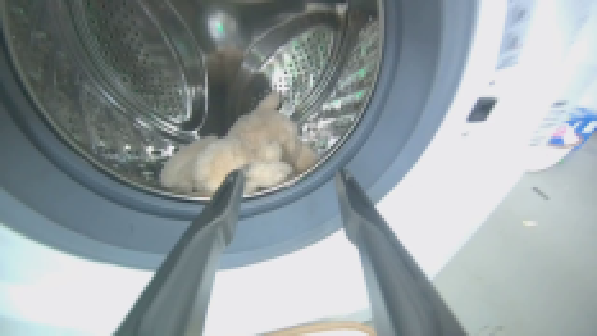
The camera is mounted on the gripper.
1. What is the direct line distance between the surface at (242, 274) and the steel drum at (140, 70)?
42.6 cm
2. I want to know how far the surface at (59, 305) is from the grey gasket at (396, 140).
34.4 cm
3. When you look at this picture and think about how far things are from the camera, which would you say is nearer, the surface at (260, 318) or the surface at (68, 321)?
the surface at (68, 321)
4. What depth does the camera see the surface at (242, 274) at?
25.6 cm
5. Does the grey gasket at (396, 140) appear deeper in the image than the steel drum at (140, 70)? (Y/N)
N
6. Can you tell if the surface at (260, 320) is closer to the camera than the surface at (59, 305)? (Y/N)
N
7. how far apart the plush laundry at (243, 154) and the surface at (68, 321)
24.7 cm
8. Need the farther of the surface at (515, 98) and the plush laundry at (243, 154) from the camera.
the plush laundry at (243, 154)
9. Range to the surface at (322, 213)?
24.1 cm
